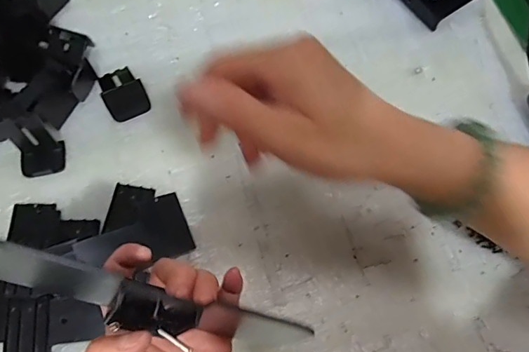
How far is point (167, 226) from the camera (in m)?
0.36
